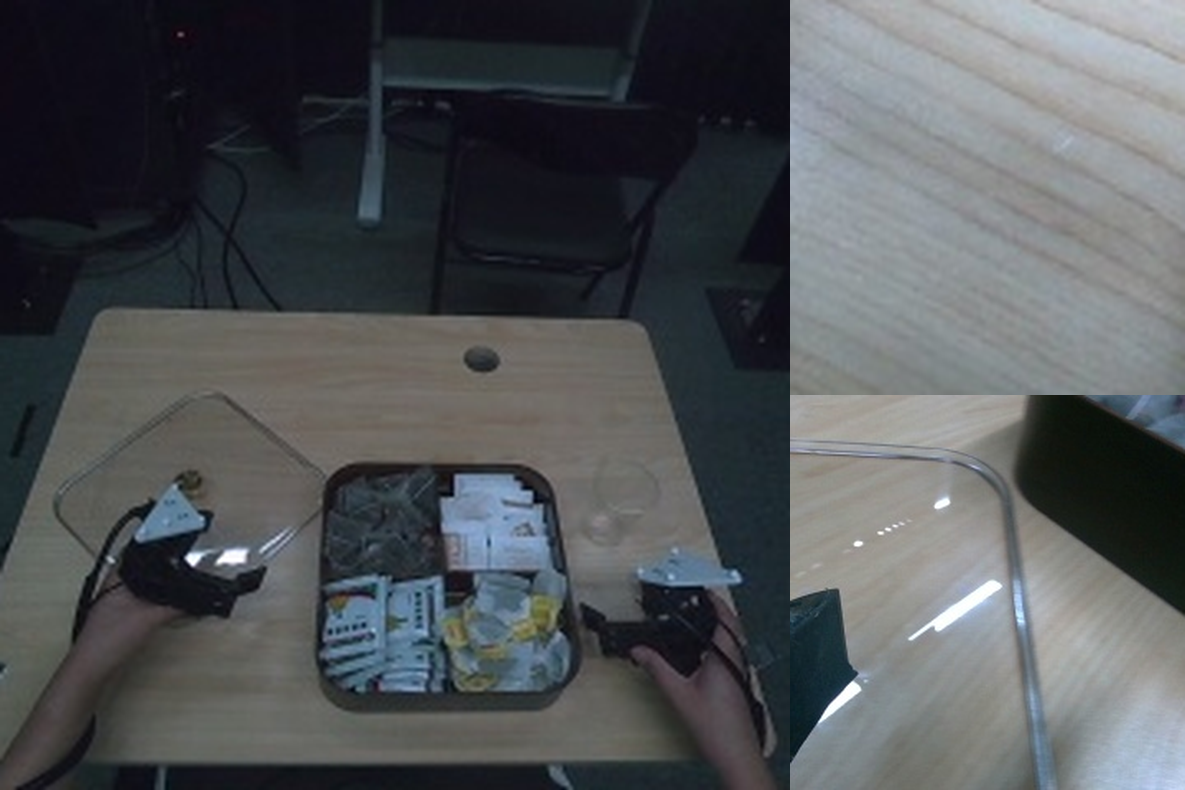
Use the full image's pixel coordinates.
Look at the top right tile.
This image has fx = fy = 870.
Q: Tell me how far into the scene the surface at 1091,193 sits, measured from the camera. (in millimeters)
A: Approx. 113 mm
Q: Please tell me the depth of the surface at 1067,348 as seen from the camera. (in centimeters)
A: Approx. 10.4 cm
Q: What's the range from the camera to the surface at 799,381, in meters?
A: Approx. 0.098 m
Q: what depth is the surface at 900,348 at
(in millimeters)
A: Approx. 101 mm
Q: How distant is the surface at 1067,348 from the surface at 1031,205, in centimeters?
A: Approx. 1.8 cm
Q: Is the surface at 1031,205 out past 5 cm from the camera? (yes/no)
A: Yes
